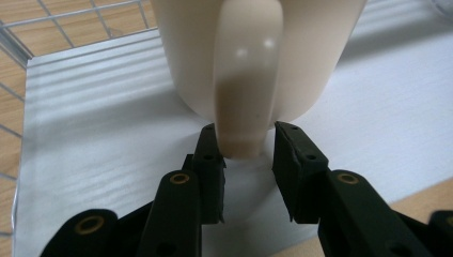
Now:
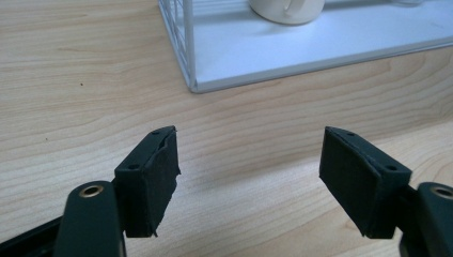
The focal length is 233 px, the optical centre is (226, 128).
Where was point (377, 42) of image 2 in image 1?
[440, 149]
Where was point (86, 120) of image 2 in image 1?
out of view
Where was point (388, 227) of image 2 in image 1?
on the gripper
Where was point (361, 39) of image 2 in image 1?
[405, 144]
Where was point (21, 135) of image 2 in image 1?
out of view
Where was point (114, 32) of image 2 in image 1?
out of view
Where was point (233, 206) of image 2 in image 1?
out of view
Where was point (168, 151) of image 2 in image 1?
on the gripper
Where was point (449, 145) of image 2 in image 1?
out of view
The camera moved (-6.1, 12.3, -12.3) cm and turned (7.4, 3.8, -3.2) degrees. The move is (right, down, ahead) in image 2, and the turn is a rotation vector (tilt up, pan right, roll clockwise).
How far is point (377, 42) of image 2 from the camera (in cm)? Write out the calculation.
Same point in image 1: (440, 149)
Lens distortion: small
Corrected for the turn = (440, 149) rotated by (-7.4, -3.8, 3.2) degrees = (415, 189)
Disparity in y = 189 - 42 = 147 px
Pixels from centre = 189 - 128 = 61 px
Depth = (focal length * move down - pixels from centre * move ahead) / disparity = (233 * 12.3 - 61 * (-12.3)) / 147 = (2865.9 - (-750.3)) / 147 = 3616.2 / 147 = 24.6 cm
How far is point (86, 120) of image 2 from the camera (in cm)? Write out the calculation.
Same point in image 1: out of view, so can't triangulate
Estimated depth: about 17.5 cm
